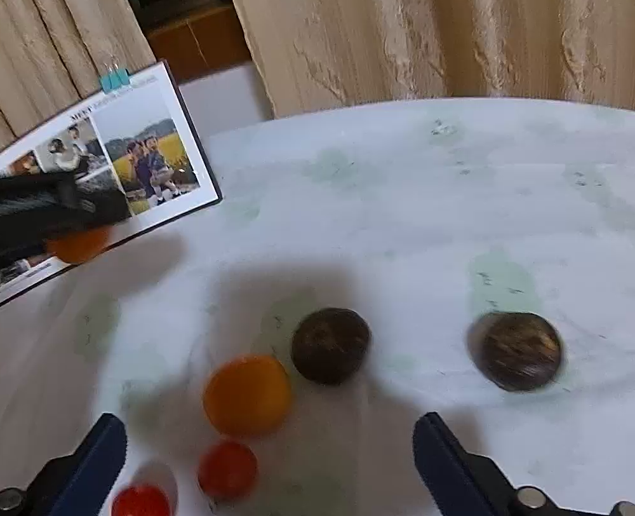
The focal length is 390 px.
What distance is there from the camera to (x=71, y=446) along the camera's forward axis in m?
0.177

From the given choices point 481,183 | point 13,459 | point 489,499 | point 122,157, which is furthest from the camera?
point 122,157

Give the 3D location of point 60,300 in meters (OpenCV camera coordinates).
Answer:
(-0.230, 0.032, 0.295)

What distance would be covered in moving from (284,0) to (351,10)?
10.8 cm

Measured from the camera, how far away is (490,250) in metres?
0.231

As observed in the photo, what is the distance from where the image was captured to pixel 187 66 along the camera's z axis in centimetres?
63.0

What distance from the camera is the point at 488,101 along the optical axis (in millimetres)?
366

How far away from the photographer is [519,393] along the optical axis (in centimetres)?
15.7

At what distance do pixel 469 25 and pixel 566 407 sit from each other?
53.2 cm

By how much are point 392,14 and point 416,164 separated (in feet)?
0.926

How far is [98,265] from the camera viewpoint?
322 millimetres

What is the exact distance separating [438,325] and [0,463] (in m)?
0.295

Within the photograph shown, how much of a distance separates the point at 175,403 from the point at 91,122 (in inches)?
10.45

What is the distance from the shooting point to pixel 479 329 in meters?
0.190

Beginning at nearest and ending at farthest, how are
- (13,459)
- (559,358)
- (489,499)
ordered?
(489,499)
(559,358)
(13,459)

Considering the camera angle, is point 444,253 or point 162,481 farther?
point 444,253

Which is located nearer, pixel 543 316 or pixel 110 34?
pixel 543 316

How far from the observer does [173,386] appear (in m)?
0.201

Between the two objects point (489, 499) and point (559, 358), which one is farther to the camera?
point (559, 358)

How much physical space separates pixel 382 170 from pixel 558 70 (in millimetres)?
448

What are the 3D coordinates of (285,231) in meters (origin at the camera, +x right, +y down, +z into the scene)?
(-0.023, -0.020, 0.289)

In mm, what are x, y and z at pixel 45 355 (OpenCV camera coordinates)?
(-211, 71, 244)

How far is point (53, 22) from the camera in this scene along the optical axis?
43.2cm
